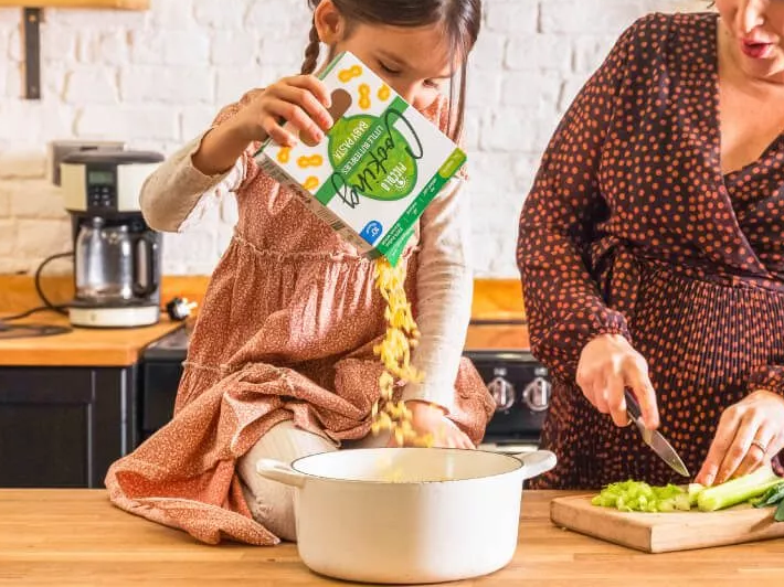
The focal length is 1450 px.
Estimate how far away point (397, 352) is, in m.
1.724
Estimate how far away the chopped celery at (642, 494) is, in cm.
157.0
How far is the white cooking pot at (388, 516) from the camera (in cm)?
131.9
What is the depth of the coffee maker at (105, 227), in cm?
319.3
